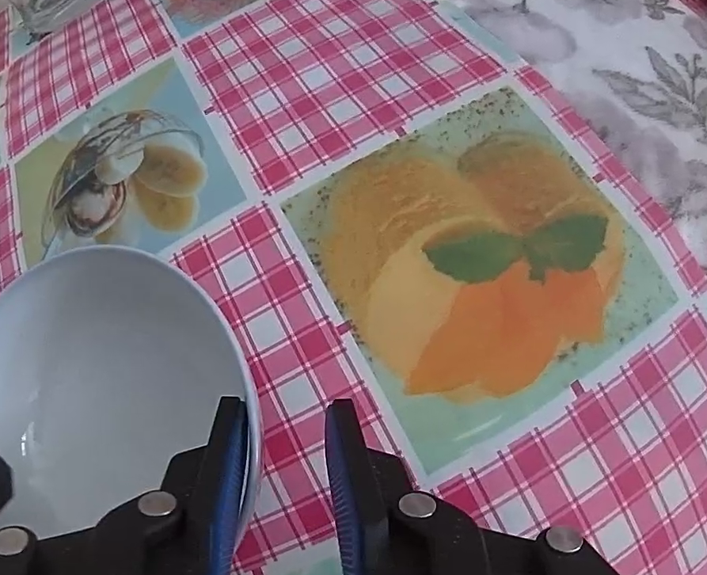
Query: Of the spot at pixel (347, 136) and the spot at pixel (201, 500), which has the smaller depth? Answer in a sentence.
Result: The spot at pixel (347, 136) and the spot at pixel (201, 500) differ in depth, and the closer of them is the spot at pixel (201, 500).
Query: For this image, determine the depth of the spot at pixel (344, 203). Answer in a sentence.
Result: The photo places the spot at pixel (344, 203) at a depth of 7.3 inches.
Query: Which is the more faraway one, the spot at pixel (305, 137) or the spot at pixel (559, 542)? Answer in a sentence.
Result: Of the spot at pixel (305, 137) and the spot at pixel (559, 542), the one sitting further away is the spot at pixel (305, 137).
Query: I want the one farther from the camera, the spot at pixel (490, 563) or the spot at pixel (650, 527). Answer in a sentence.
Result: Between the spot at pixel (490, 563) and the spot at pixel (650, 527), the object deeper in the scene is the spot at pixel (650, 527).
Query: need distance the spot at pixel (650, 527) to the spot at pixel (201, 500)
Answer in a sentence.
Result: Going straight from the spot at pixel (650, 527) to the spot at pixel (201, 500) covers 5.8 inches.
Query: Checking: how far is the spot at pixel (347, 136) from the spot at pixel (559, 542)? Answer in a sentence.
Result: Measured point to point, the spot at pixel (347, 136) and the spot at pixel (559, 542) are 6.7 inches apart.
